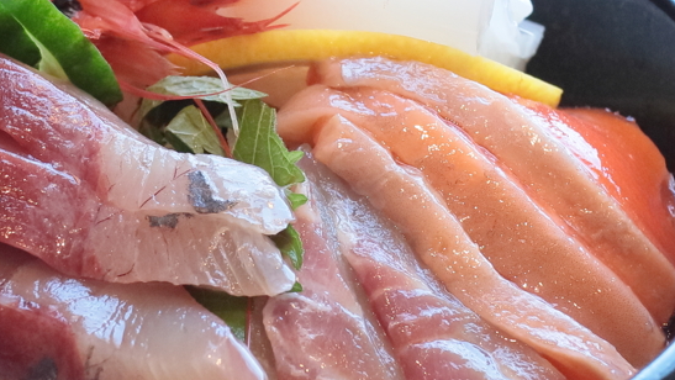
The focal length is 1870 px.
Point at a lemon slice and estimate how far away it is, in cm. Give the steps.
Location: (365, 47)
Edge pixels: (184, 58), (559, 89)
Size in the image = sqrt((559 - 184)^2 + (89 - 58)^2) = 376 px
Real size: about 5.4 cm
Distance from the camera = focal length * real size / size in the image = 1870 * 5.4 / 376 = 26.9 cm
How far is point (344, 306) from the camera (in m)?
0.233
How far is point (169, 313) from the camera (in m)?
0.222
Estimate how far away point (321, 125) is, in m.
0.254
